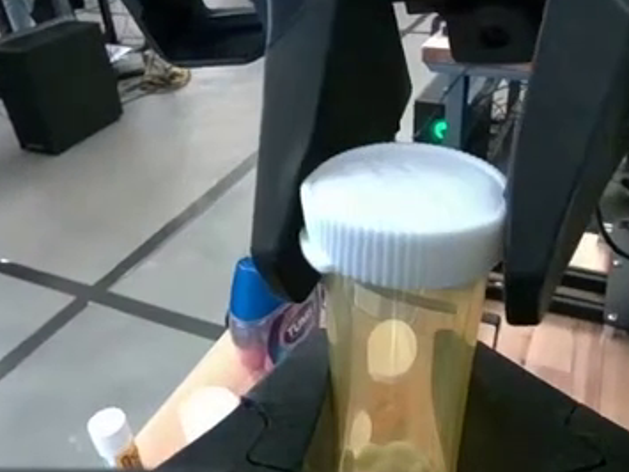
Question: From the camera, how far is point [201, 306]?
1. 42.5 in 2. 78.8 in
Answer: 2

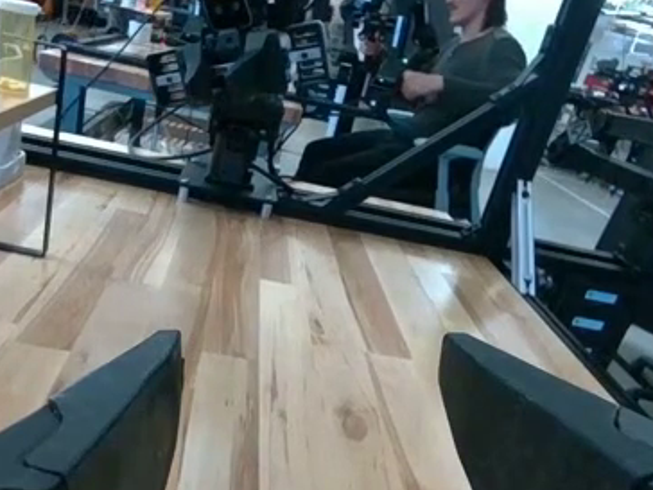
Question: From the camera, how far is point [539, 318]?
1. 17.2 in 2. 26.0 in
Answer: 2

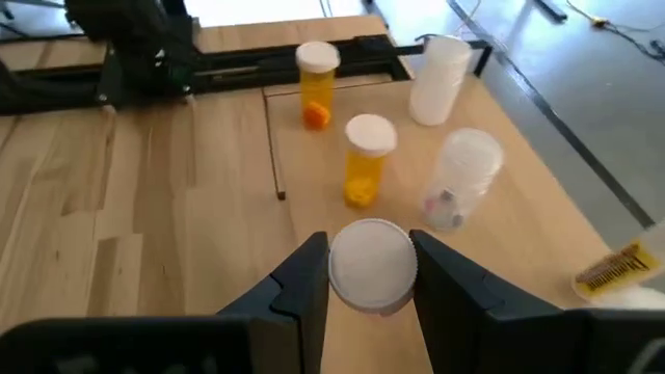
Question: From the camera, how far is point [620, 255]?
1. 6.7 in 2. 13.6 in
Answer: 1

